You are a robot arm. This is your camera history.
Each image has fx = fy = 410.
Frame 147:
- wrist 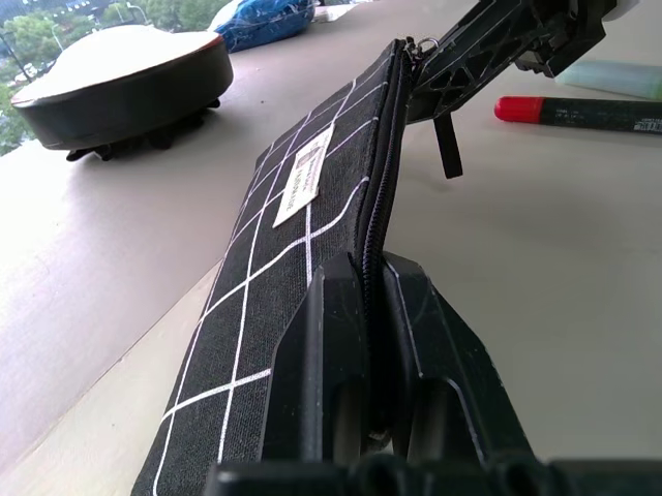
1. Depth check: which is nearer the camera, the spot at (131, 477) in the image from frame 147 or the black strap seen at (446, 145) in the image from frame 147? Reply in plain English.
The spot at (131, 477) in the image from frame 147 sits closer.
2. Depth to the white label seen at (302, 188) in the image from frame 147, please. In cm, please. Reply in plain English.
It's about 16.7cm away.
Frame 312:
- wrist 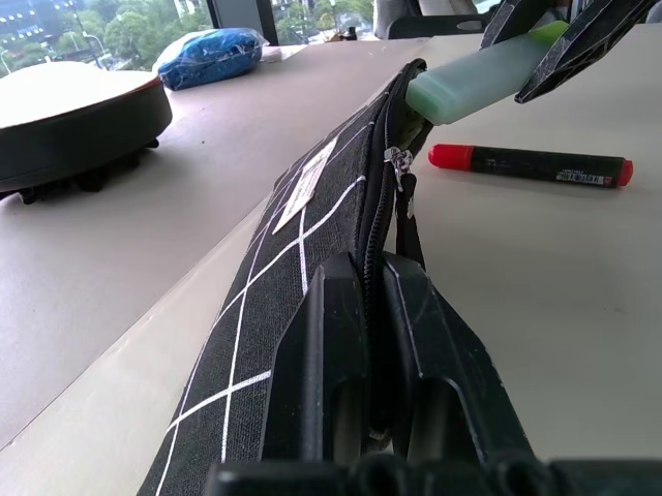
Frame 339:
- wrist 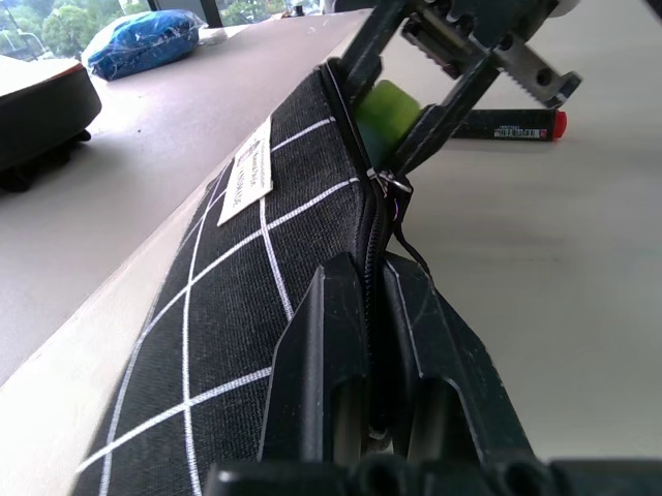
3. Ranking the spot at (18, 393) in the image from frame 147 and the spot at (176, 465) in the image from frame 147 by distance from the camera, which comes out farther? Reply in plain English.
the spot at (18, 393) in the image from frame 147
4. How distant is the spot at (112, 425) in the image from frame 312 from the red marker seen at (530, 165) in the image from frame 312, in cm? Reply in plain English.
Looks like 26.7cm.
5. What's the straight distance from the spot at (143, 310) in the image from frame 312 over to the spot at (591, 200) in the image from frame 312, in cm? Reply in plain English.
About 26.3cm apart.
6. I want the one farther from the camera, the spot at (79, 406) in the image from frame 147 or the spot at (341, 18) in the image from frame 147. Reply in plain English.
The more distant is the spot at (341, 18) in the image from frame 147.
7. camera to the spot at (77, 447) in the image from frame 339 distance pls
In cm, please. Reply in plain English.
It's about 14.9cm away.
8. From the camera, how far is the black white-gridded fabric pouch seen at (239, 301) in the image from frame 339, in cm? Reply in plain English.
11.6cm.
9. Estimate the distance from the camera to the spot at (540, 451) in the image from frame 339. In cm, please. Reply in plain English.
Its depth is about 12.3cm.
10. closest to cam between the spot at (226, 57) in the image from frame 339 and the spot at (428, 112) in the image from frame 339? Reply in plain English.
The spot at (428, 112) in the image from frame 339 is closer.
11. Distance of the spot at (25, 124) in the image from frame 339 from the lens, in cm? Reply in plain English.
About 30.0cm.
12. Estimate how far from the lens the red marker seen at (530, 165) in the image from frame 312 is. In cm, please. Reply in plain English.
It's about 25.8cm away.
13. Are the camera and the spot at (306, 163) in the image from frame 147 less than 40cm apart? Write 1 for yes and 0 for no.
1
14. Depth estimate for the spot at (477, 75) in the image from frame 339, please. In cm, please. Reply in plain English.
The spot at (477, 75) in the image from frame 339 sits about 15.0cm away.
